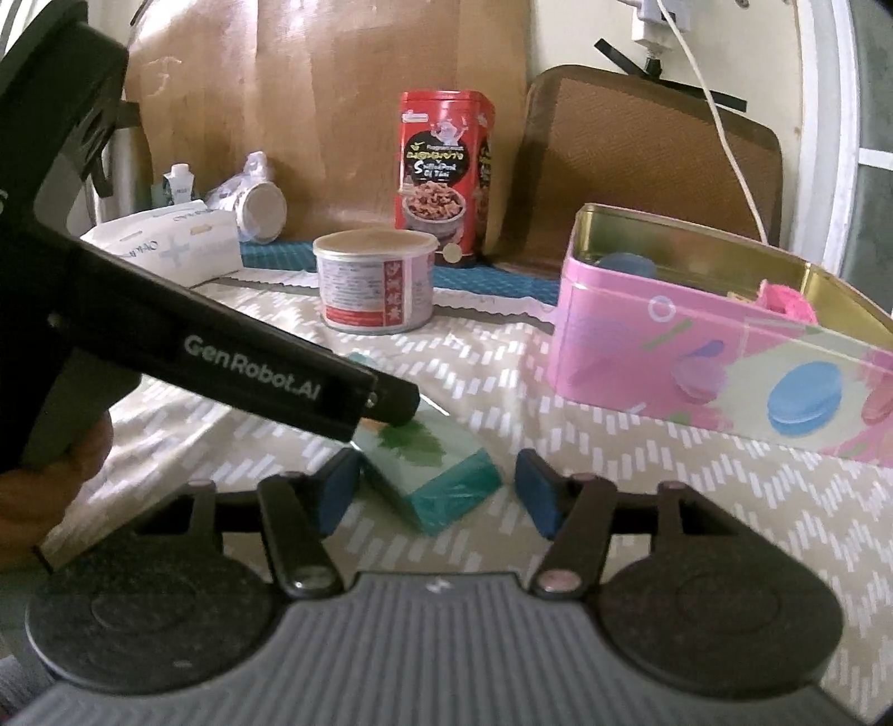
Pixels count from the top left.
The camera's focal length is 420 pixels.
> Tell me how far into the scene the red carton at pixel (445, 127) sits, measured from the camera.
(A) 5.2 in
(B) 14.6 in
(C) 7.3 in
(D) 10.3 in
(B)
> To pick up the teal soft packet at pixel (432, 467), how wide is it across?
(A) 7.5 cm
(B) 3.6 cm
(B)
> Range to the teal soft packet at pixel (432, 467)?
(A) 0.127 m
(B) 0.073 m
(A)
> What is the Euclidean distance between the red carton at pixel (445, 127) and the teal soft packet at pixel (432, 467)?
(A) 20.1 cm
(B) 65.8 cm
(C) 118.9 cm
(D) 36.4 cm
(D)
